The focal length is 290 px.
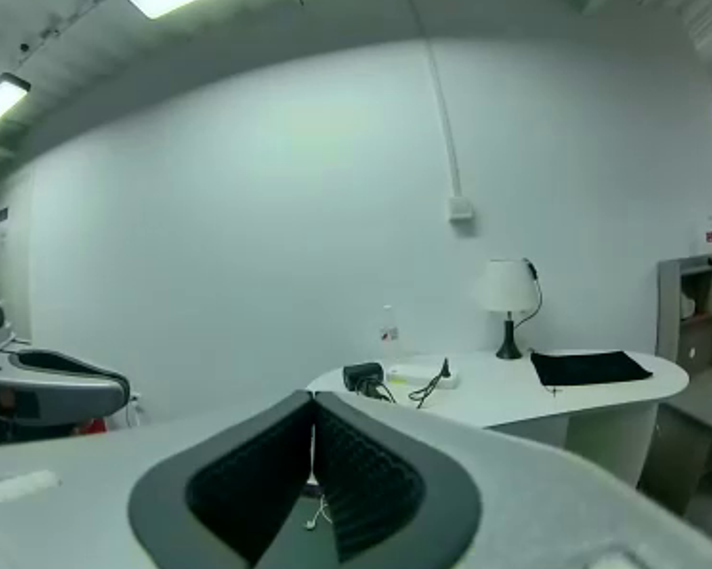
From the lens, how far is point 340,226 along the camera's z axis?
1.174 metres

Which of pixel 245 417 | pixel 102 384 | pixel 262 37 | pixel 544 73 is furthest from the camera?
pixel 262 37

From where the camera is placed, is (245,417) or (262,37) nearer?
(245,417)

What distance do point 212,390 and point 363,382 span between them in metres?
0.870

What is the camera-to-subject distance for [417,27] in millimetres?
1067

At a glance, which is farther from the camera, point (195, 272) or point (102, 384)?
point (195, 272)

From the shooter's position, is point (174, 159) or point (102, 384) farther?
point (174, 159)

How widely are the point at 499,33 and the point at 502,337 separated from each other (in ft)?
4.583

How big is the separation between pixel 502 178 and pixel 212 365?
1.546 metres

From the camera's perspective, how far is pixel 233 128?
3.898 ft

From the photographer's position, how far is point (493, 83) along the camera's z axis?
1060mm

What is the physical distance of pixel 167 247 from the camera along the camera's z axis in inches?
49.86

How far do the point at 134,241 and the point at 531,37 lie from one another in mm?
2314

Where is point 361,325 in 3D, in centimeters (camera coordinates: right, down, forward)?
(2.5, 16.9, 119.5)

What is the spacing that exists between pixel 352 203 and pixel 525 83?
3.224 feet

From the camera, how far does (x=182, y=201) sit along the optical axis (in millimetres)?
1241

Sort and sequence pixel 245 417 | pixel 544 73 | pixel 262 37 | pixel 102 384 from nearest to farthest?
pixel 245 417 → pixel 102 384 → pixel 544 73 → pixel 262 37

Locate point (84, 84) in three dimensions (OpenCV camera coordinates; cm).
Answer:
(-196.3, -142.7, 126.2)

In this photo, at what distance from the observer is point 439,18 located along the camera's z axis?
1.052m

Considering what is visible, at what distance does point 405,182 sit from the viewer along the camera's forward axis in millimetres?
1134

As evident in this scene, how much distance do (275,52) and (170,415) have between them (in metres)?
2.001

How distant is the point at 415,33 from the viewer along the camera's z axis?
107.1 centimetres

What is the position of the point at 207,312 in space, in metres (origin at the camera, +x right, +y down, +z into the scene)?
(-0.700, 0.144, 1.264)
